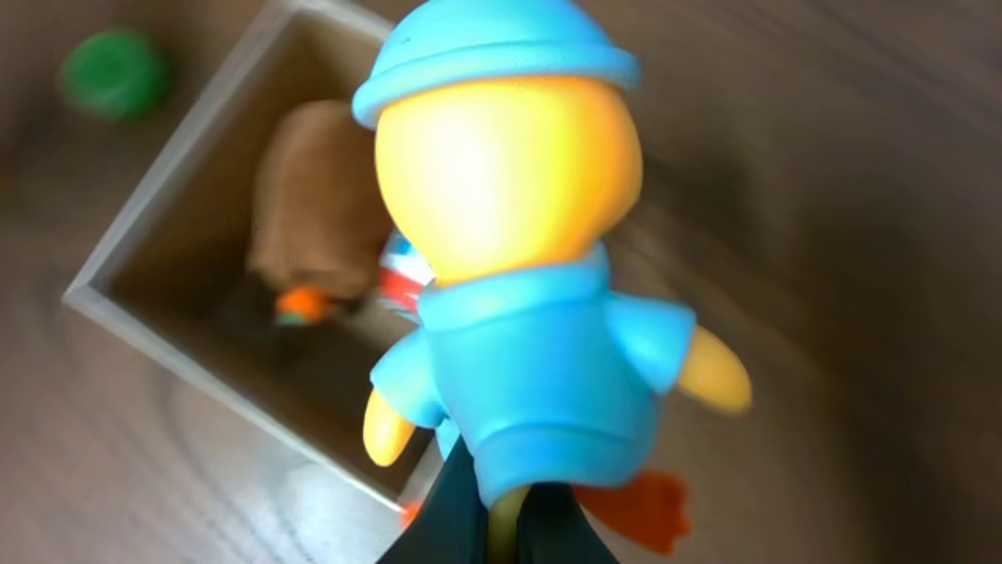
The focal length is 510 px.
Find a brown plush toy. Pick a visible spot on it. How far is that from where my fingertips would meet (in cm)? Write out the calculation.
Where the fingertips would meet: at (495, 466), depth ≈ 9.5 cm
Brown plush toy: at (321, 218), depth ≈ 26.1 cm
Ahead = object depth − fingertip depth = 26.1 − 9.5 = 16.6 cm
Right of the fingertips ≈ -9.0 cm
Down from the fingertips ≈ -6.6 cm
Total distance = √(ahead² + right² + down²) = √(16.6² + (-9.0)² + (-6.6)²) = 20.0 cm
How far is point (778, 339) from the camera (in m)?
0.308
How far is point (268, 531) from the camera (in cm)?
30.2
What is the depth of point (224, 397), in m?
0.228
